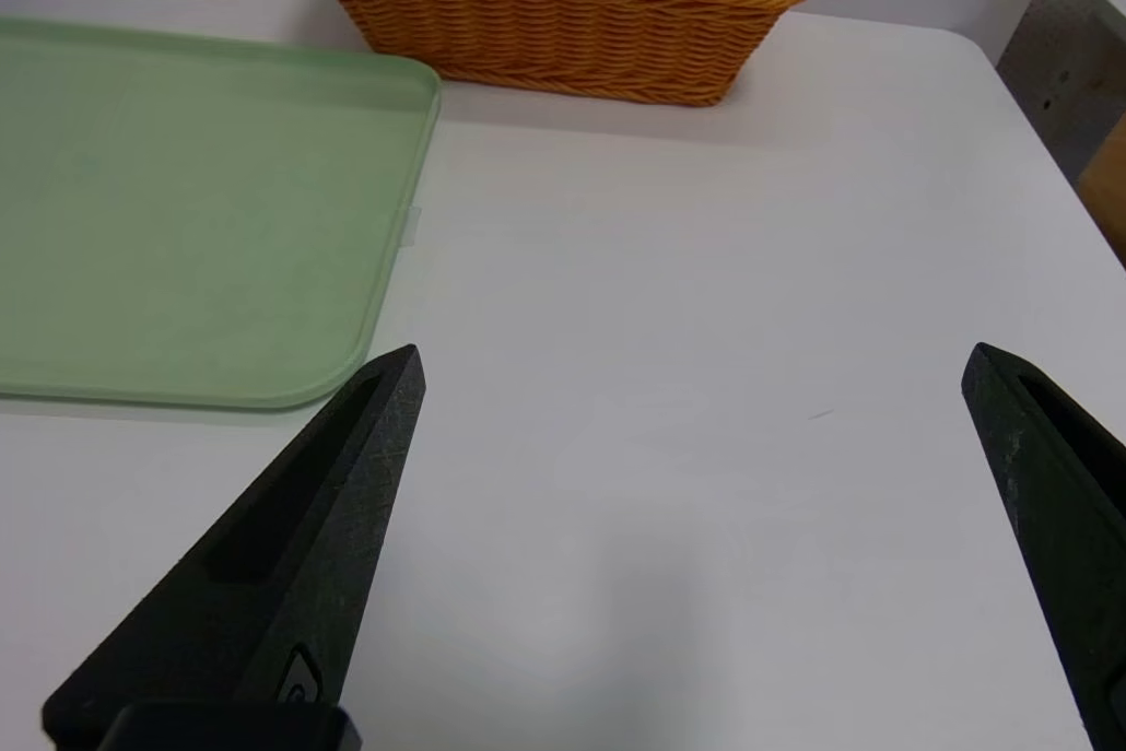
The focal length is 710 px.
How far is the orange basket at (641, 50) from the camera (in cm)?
43.1
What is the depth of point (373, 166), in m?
0.380
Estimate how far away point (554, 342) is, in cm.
31.9
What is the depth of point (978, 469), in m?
0.302
